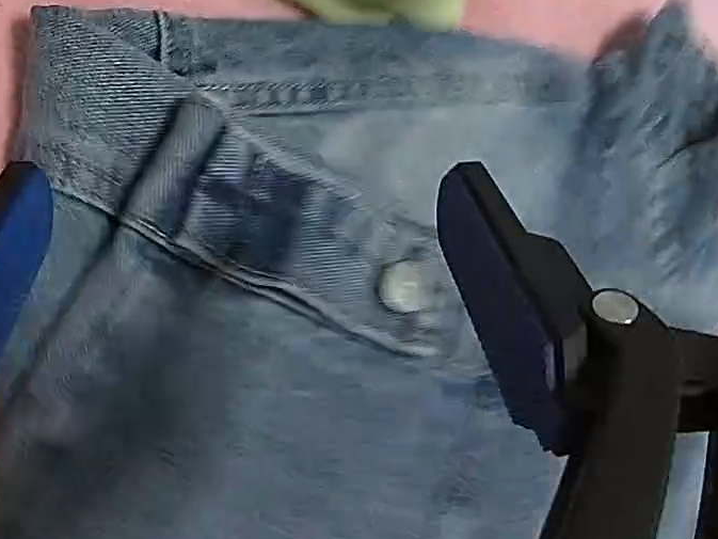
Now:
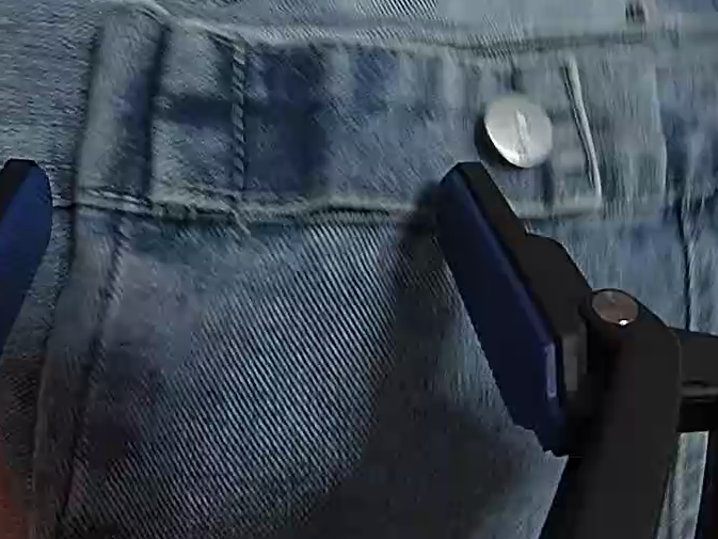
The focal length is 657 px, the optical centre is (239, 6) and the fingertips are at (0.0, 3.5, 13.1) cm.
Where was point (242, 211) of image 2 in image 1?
[229, 272]
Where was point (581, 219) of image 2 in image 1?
[419, 361]
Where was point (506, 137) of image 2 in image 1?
[397, 289]
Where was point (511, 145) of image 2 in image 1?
[398, 296]
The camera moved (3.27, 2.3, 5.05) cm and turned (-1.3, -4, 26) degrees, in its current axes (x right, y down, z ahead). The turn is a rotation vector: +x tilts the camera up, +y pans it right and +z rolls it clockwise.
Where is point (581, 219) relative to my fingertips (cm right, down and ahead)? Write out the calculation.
In image 1: (419, 361)
Lens distortion: too large to triangulate
Depth ≈ 13.7 cm
Right of the camera ≈ 8.3 cm
Down from the camera ≈ 5.1 cm
From the fingertips = (right, down, depth) − fingertips = (8.3, 5.1, 13.7) − (0.0, 3.5, 13.1) = (8.3, 1.6, 0.6) cm
Between the fingers? no
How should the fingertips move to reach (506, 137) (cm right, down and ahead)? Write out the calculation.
In image 1: (397, 289)
Lens distortion: too large to triangulate
Depth ≈ 13.9 cm
Right of the camera ≈ 6.1 cm
Down from the camera ≈ 3.0 cm
From the fingertips = (right, down, depth) − fingertips = (6.1, 3.0, 13.9) − (0.0, 3.5, 13.1) = (6.1, -0.5, 0.8) cm
Between the fingers? no
